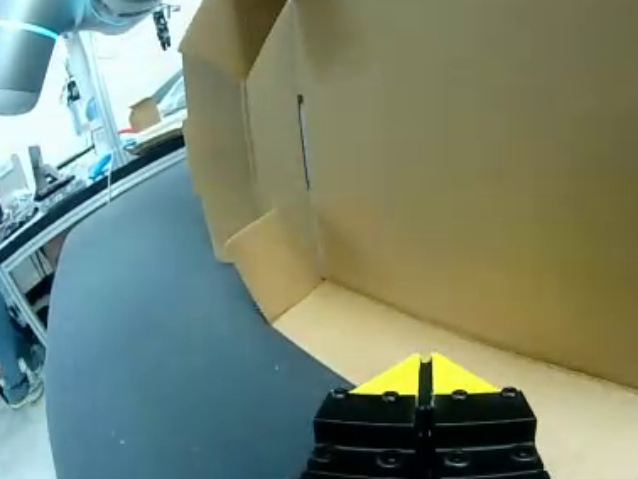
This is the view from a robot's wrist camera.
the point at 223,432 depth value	12 cm
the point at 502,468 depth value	5 cm
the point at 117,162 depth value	110 cm
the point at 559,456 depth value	7 cm
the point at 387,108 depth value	12 cm
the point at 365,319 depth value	15 cm
